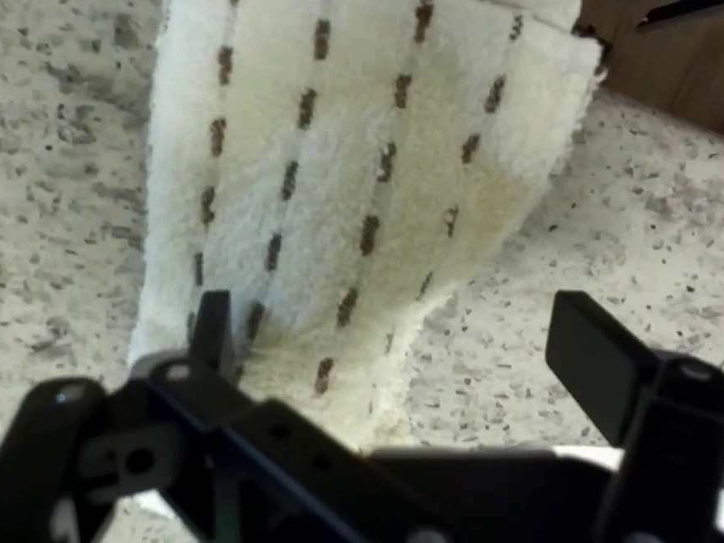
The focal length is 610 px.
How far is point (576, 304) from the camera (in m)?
0.149
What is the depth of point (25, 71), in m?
0.177
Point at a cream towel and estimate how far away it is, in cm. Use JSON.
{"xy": [370, 95], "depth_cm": 13.7}
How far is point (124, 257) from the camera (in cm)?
19.0
